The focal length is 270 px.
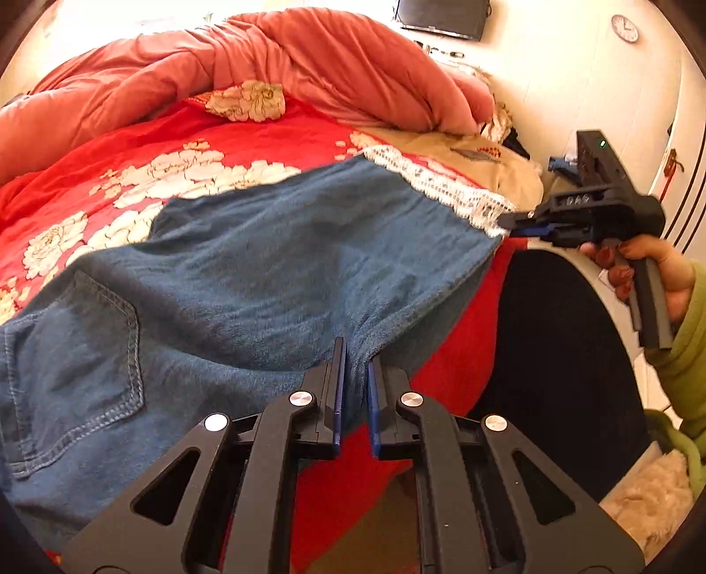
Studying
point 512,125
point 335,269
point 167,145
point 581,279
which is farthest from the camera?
point 512,125

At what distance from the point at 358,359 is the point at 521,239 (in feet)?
0.943

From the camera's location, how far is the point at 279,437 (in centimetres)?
6.0

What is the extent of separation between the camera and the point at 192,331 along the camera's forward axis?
11.2 centimetres

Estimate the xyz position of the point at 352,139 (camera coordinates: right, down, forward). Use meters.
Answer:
(0.001, -0.243, 0.421)

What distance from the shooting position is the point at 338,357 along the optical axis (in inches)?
4.25

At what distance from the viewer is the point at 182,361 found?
101 mm

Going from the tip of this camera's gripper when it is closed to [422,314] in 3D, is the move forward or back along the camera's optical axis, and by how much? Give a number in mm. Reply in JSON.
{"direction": "forward", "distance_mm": 24}

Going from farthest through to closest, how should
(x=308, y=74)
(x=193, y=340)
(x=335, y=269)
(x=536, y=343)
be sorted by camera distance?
(x=308, y=74) → (x=536, y=343) → (x=335, y=269) → (x=193, y=340)

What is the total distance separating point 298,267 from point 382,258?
0.200 feet

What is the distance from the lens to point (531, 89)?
1.194 metres

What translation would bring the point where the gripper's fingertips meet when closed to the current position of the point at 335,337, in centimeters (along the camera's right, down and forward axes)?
(-0.8, -0.7, 0.3)

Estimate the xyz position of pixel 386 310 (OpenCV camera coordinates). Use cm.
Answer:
(1.9, 1.6, 15.0)

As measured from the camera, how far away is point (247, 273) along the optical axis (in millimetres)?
145

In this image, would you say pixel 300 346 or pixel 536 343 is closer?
pixel 300 346

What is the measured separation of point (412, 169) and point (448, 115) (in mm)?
406

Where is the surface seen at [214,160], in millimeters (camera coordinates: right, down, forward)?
(-192, -169, 318)

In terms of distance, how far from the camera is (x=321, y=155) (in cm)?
37.1

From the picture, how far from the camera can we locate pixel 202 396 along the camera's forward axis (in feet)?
0.309

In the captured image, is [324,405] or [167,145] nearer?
[324,405]

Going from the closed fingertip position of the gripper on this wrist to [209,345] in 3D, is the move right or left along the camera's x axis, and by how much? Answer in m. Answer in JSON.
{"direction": "left", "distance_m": 0.066}

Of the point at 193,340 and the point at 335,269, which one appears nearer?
the point at 193,340

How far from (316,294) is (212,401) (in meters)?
0.081

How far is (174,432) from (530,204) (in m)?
0.607

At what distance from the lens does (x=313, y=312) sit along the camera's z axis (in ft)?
0.467

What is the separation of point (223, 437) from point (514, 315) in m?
0.247

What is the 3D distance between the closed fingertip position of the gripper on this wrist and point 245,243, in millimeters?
92
